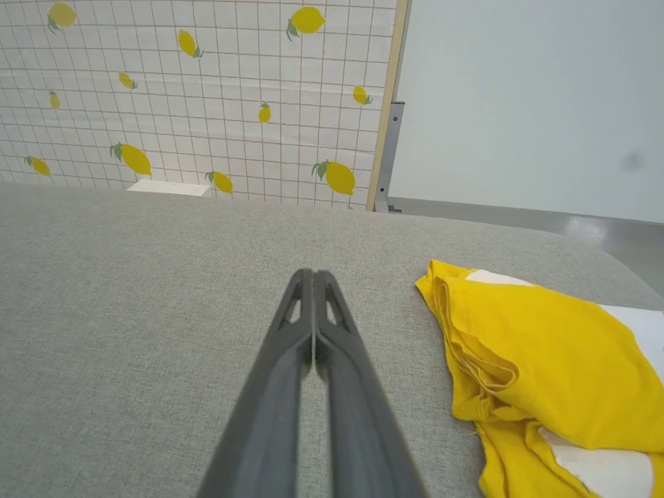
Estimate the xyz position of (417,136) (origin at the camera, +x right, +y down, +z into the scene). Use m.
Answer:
(0.254, -0.334, 1.040)

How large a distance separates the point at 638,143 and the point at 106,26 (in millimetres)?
1449

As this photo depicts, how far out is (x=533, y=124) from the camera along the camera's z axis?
3.297 ft

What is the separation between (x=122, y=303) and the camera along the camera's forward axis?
0.264 m

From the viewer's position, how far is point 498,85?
95.3 centimetres

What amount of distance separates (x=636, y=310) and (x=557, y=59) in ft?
2.834

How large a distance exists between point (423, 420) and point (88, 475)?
0.193m

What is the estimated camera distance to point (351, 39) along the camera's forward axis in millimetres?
751

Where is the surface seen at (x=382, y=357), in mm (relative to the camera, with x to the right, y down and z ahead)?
(36, 78, 248)

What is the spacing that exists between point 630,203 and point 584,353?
118.6cm

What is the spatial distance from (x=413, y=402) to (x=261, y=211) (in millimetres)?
284

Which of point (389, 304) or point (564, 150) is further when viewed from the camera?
point (564, 150)

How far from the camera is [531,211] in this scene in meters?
1.171

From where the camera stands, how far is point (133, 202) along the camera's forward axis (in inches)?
16.54

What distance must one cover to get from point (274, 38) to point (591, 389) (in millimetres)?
828

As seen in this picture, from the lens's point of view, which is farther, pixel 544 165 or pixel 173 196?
pixel 544 165

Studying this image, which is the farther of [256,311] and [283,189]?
[283,189]

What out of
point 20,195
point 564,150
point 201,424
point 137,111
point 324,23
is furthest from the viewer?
point 564,150

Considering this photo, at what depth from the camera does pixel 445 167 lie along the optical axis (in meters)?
1.088

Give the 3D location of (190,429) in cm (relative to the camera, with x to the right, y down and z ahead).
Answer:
(-8.3, 10.6, 19.4)

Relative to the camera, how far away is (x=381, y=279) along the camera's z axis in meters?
0.322

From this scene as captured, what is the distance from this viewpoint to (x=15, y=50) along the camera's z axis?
777 mm

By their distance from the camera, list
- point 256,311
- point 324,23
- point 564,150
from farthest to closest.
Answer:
point 564,150 → point 324,23 → point 256,311
